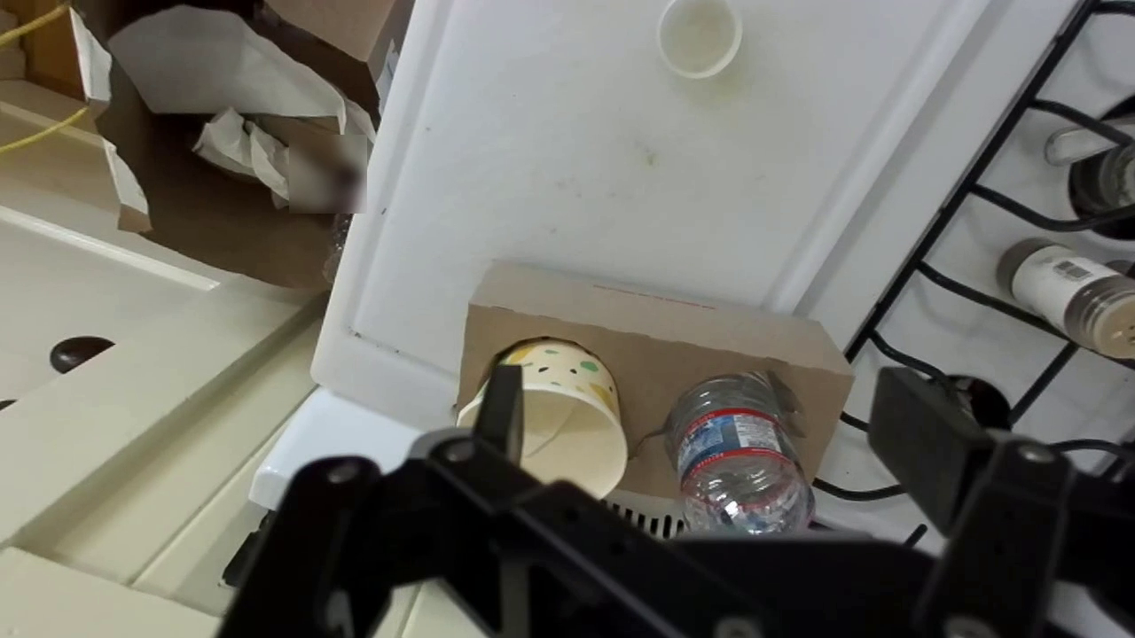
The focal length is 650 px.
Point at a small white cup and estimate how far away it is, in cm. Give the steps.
Position in the image: (700, 36)
Endpoints: (658, 39), (741, 39)
Apparent size = 741 - 658 = 83 px
Physical size: about 4.5 cm
Distance from the camera = focal length * physical size / apparent size = 650 * 4.5 / 83 = 35.2 cm
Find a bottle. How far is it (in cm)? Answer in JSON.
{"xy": [740, 451], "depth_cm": 31.0}
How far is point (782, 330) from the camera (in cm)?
39.4
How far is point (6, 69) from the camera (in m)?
1.323
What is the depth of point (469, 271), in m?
0.429
